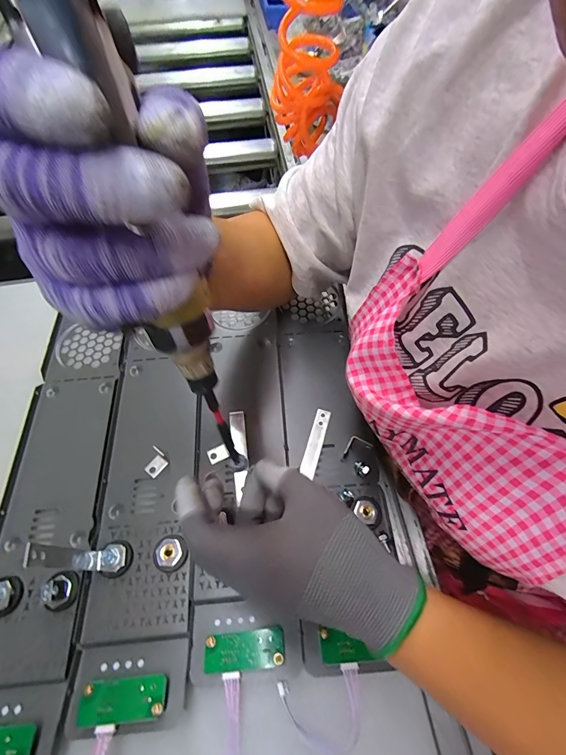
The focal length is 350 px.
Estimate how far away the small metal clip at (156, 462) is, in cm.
35.7
